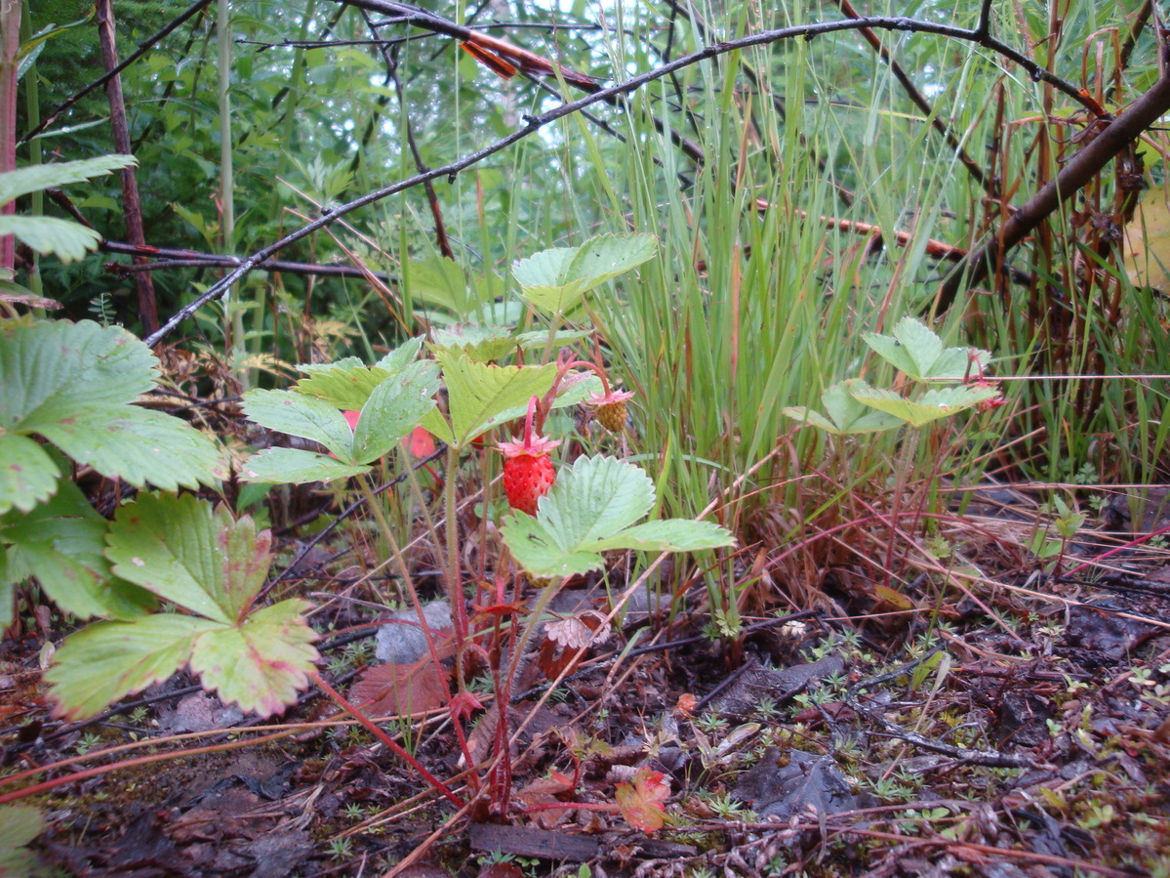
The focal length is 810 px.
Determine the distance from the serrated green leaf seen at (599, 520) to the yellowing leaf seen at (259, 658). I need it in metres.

approx 0.062m

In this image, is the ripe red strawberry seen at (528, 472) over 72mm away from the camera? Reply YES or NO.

YES.

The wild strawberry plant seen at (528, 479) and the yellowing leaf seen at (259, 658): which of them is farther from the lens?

The wild strawberry plant is the more distant one.

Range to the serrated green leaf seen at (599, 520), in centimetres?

Roughly 15.1cm.

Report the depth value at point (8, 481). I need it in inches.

I'd say 4.6in.

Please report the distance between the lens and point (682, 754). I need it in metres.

It's about 0.171m away.

